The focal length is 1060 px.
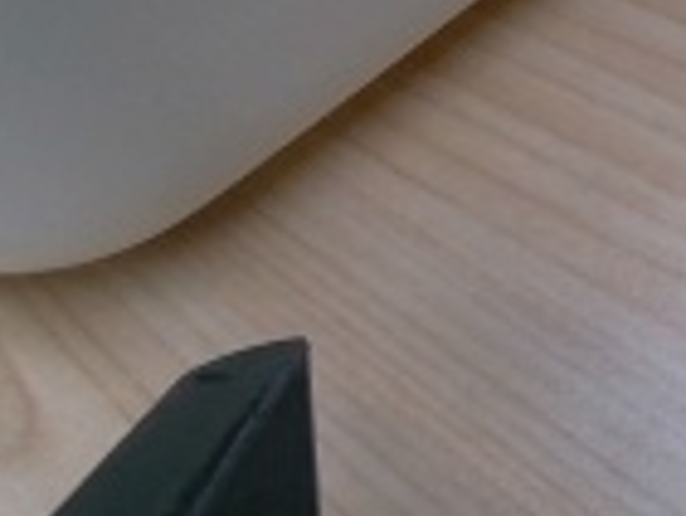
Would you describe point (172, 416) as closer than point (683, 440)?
Yes

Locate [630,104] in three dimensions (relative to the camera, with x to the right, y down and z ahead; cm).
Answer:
(4.2, -2.2, 15.0)

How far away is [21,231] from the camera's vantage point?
13.6 cm

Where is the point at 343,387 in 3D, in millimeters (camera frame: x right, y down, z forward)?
(1, 16, 132)

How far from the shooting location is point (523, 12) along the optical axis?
16.3 cm

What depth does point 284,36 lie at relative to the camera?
13.7cm

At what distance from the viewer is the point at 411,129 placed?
6.04 inches

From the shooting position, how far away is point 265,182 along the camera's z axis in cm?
15.2

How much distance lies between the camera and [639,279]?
0.13 metres

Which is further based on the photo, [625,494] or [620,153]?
[620,153]

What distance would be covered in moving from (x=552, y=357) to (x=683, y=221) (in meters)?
0.03

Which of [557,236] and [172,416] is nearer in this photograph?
[172,416]

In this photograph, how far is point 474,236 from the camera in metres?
0.14

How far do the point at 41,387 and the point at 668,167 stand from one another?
0.282 feet

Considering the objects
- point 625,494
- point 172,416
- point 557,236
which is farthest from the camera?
point 557,236

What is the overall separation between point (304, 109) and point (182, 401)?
0.220 feet

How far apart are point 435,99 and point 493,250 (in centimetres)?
2.8

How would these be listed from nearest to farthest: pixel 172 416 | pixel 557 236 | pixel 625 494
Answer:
pixel 172 416 < pixel 625 494 < pixel 557 236

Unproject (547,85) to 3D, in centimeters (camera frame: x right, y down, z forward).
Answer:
(3.0, -2.5, 15.5)

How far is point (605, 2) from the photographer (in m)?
0.16

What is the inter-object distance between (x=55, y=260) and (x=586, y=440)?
69 mm

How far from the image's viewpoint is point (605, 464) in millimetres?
120

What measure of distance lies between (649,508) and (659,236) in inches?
1.52
